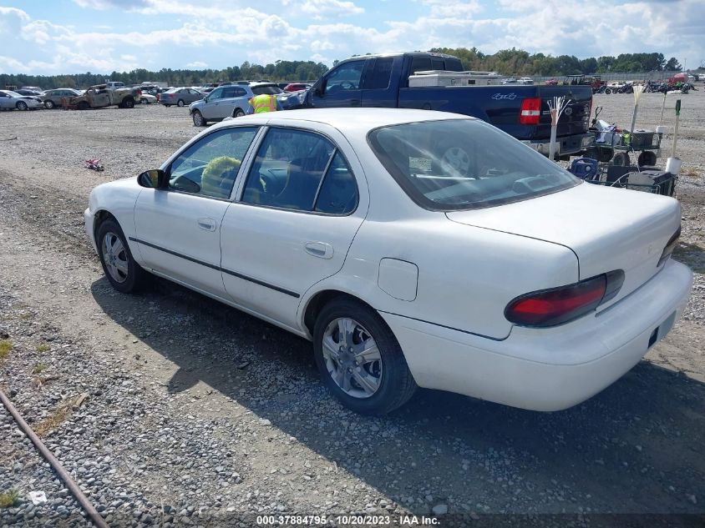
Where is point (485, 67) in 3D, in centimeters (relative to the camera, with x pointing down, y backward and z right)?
(-1528, -4595, 1033)

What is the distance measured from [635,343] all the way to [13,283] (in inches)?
216

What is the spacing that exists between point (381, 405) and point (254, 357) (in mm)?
1271

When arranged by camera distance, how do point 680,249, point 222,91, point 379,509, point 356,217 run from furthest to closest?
point 222,91
point 680,249
point 356,217
point 379,509

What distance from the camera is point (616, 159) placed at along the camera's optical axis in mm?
7799

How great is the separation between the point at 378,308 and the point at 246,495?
3.60ft

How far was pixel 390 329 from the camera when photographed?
10.0 feet

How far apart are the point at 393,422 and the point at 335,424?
332mm

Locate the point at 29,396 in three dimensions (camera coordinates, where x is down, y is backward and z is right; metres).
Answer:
(0.83, -3.72, -2.03)

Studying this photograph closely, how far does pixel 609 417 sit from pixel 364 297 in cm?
157

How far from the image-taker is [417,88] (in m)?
9.41

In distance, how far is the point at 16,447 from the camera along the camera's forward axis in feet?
10.6

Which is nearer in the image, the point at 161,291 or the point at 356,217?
the point at 356,217

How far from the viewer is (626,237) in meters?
2.83

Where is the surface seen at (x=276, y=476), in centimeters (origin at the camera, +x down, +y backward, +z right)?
(105, -293, -37)

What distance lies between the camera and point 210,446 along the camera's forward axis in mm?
3175

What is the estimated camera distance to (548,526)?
2559 mm

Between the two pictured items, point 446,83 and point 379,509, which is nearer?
point 379,509

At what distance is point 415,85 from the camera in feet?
31.3

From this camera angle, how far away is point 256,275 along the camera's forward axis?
3750mm

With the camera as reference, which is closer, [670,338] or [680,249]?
[670,338]

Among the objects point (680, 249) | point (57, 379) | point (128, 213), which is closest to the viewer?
point (57, 379)

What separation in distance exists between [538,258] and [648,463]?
1.30 m
